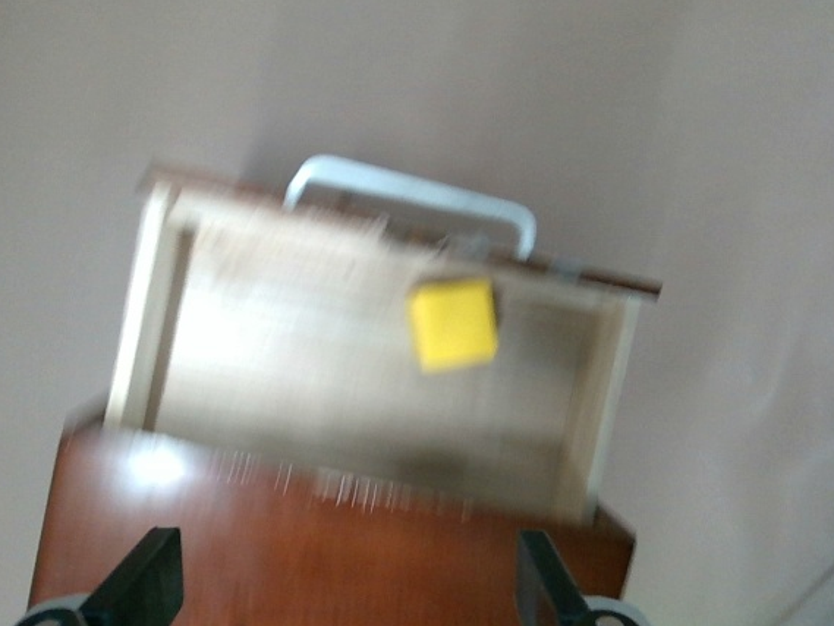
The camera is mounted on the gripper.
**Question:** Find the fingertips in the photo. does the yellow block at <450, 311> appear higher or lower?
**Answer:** higher

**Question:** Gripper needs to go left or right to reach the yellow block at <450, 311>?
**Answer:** right

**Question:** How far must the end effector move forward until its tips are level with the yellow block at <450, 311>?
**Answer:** 23.2 cm

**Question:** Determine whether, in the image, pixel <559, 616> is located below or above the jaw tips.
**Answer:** below

